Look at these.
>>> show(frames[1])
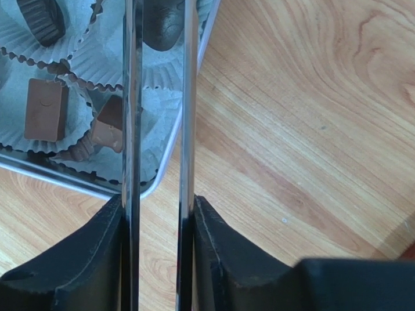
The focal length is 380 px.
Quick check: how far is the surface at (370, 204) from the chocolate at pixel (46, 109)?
20.9 cm
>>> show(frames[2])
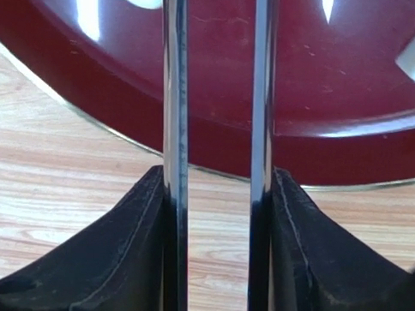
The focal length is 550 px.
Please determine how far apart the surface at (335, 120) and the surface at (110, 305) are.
18.6 cm
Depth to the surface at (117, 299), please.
7.0 cm
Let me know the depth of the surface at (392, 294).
4.1 cm
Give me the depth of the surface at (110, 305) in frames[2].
6.7 cm
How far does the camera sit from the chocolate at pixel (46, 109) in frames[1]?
20.9 cm
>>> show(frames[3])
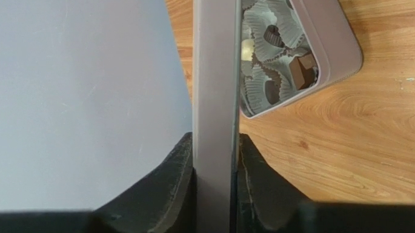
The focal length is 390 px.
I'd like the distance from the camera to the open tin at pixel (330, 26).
37.5 cm
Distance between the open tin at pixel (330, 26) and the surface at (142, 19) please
52.5 cm
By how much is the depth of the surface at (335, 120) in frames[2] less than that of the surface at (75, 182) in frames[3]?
56.5 cm
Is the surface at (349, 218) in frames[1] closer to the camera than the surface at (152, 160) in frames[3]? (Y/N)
Y
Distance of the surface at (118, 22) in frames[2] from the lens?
21.9 cm
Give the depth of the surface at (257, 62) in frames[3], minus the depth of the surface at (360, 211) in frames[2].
23.5 cm
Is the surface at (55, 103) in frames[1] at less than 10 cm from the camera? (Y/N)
N
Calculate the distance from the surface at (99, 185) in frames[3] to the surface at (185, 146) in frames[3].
74.9 cm
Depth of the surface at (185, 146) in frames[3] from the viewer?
12.1 cm
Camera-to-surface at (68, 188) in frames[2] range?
27.5 cm
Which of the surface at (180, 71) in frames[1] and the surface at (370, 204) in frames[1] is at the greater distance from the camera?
The surface at (370, 204) in frames[1]
